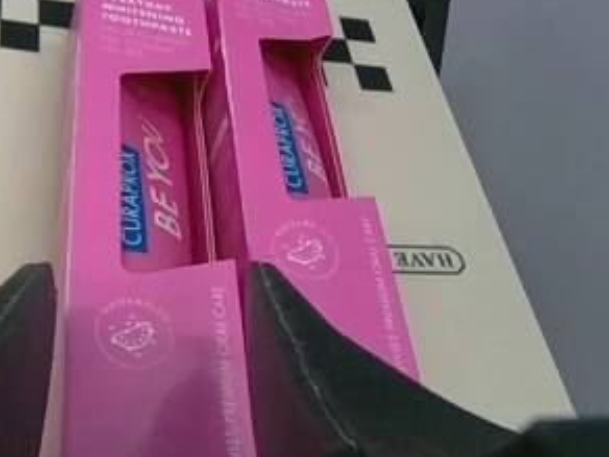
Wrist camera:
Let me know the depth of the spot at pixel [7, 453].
roughly 10.4 centimeters
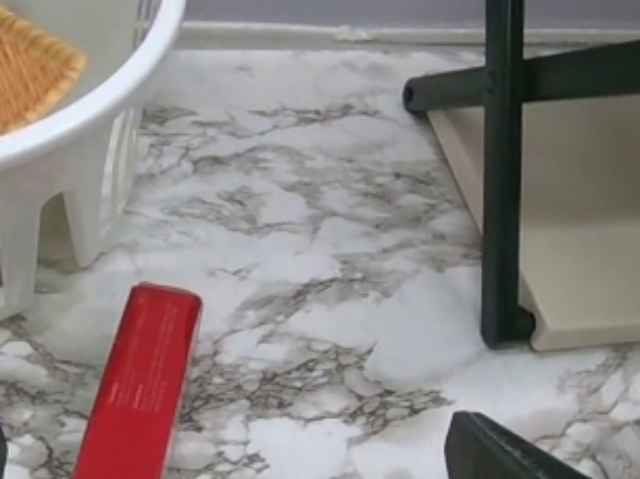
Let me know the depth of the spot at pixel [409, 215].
roughly 58.3 centimeters
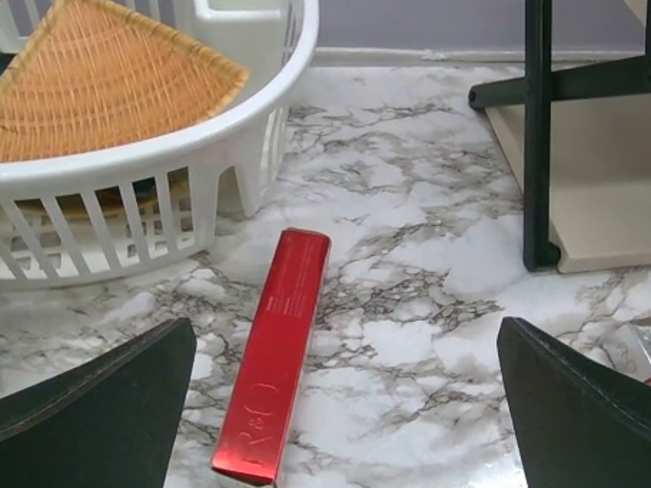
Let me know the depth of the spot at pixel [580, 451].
roughly 9.1 centimeters
